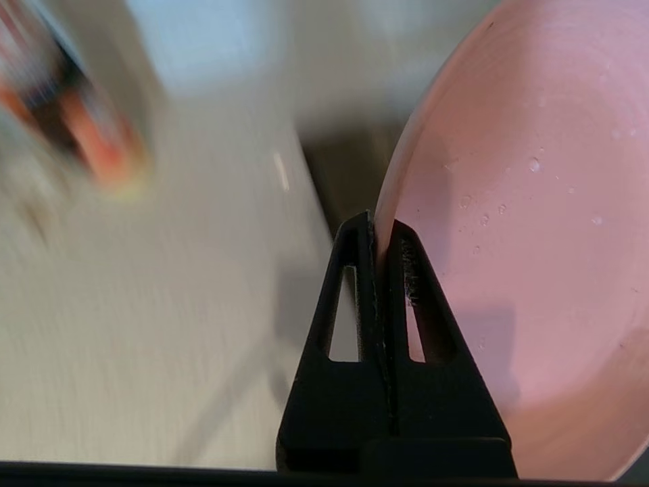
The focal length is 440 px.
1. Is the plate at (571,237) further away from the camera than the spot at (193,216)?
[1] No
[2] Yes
[1] No
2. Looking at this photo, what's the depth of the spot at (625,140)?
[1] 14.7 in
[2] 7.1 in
[2] 7.1 in
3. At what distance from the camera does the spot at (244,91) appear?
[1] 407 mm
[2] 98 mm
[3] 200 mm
[1] 407 mm
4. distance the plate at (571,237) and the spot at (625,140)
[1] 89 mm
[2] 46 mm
[2] 46 mm
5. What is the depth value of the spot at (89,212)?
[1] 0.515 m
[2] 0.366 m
[2] 0.366 m
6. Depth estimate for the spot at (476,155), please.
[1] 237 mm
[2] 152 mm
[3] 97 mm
[2] 152 mm
